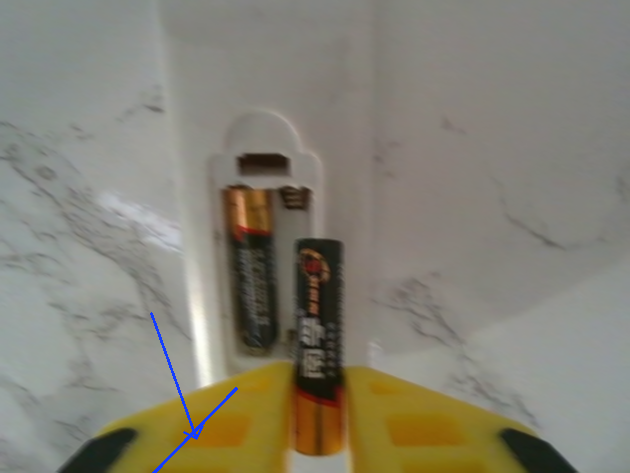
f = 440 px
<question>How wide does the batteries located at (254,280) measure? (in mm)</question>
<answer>10 millimeters</answer>
